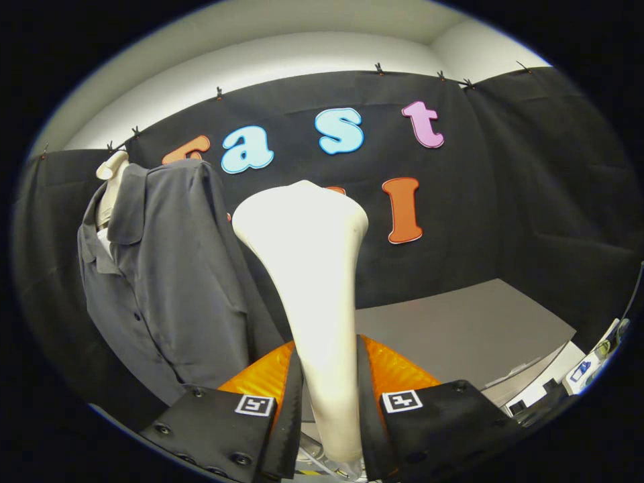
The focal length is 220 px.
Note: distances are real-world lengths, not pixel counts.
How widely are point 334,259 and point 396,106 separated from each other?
112.5 cm

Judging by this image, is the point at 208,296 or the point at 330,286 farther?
the point at 208,296

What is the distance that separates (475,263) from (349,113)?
3.656 feet

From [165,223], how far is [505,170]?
1361 mm

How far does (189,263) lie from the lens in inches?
10.49

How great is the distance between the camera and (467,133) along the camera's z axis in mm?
869

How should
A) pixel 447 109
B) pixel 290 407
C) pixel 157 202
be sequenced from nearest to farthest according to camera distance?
1. pixel 290 407
2. pixel 157 202
3. pixel 447 109

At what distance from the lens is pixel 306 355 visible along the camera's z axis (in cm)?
10.6

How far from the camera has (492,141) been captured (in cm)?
80.4

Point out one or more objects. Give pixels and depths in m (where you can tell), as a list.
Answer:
- dark grey collared shirt (168, 268): 0.264 m
- black cloth wall (497, 201): 0.904 m
- cream-white garment steamer (316, 282): 0.114 m
- pale mannequin form (111, 184)

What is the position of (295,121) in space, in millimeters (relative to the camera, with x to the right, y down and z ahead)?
(-123, -626, 850)

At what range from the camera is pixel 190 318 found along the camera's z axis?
0.27 metres

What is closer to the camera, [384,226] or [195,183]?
[195,183]

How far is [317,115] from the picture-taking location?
0.85m

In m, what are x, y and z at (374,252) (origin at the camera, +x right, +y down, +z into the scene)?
(0.244, 0.058, 0.999)

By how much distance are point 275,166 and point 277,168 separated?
17 millimetres

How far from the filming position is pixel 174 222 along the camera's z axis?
26.0cm

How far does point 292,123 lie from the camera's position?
0.85m
